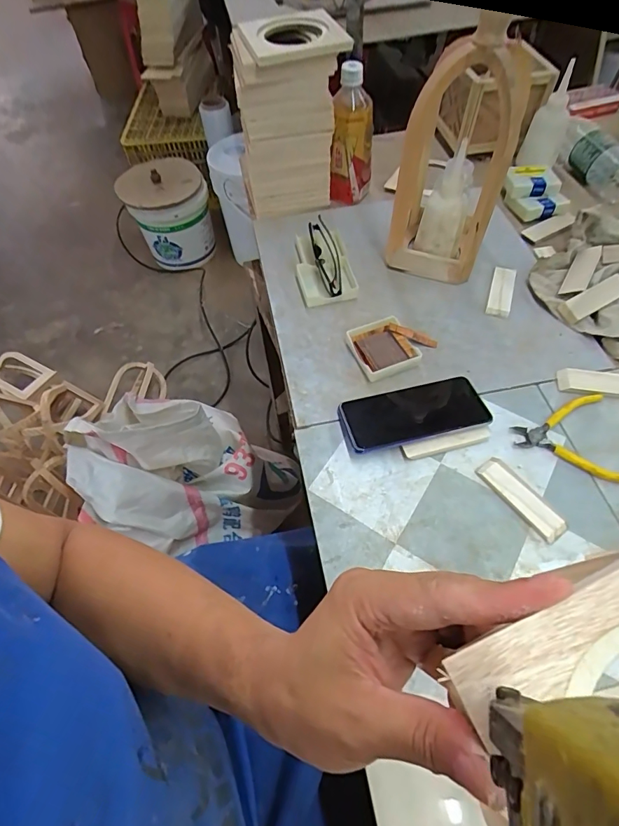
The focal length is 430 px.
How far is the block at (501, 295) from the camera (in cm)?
60.6
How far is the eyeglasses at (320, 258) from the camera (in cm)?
62.6
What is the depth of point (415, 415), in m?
0.498
